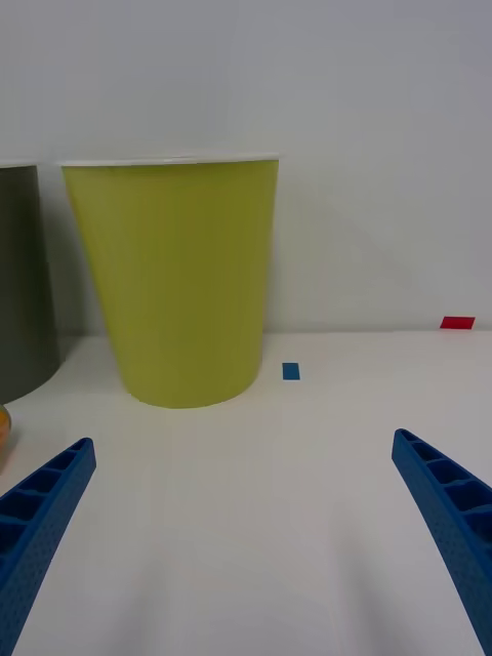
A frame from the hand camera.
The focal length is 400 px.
[INFO] the light green bin at (x=175, y=278) observed depth: 333 millimeters
[INFO] the light green bin at (x=175, y=278) width estimate: 167 millimeters
[INFO] range to the gray bin at (x=22, y=278): 393 millimeters
